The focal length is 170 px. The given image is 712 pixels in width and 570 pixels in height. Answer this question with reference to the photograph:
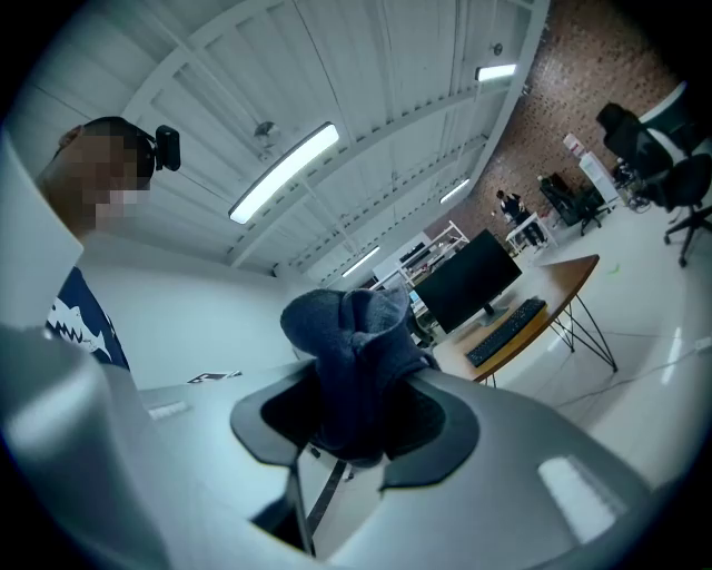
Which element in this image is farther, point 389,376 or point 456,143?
point 456,143

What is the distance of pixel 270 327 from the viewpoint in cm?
194.4

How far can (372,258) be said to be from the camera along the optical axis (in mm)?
4382

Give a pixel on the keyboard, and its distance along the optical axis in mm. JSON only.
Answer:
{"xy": [506, 331], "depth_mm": 605}

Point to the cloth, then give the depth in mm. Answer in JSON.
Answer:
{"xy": [357, 362], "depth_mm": 80}

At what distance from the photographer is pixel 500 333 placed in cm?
63.5

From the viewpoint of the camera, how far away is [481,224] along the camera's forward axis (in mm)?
4290

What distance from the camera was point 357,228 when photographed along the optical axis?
3.283m

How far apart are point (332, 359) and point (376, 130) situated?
2570 mm

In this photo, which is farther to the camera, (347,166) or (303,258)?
(303,258)

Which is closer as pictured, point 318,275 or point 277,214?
point 277,214

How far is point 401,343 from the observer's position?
0.082 meters

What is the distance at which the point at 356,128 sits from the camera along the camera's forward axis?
159.0 cm

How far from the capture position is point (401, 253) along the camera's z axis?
4462 mm

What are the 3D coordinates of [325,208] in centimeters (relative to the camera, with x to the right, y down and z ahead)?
(-47.2, -104.4, 236.8)

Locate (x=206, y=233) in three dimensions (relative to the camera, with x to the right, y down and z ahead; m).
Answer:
(-1.750, -0.531, 1.529)

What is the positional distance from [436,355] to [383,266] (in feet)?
11.784

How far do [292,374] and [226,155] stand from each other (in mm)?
1882

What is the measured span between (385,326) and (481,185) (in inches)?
245.81
